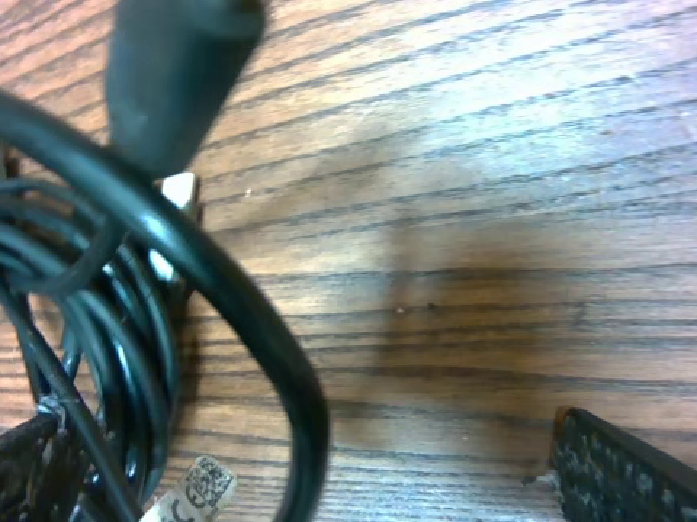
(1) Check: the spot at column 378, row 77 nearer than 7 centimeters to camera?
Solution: no
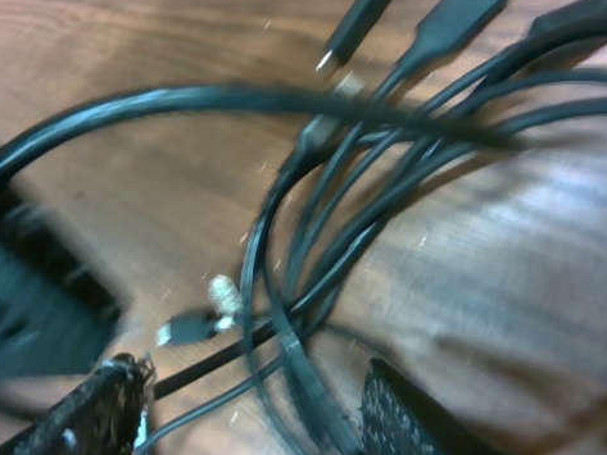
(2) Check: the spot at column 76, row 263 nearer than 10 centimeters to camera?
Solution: yes
